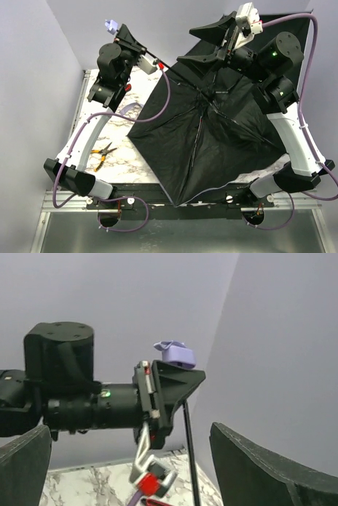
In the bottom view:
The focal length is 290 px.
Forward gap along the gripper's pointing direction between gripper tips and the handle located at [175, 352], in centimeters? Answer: 20.8 cm
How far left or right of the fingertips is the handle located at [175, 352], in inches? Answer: right by 2.1 in
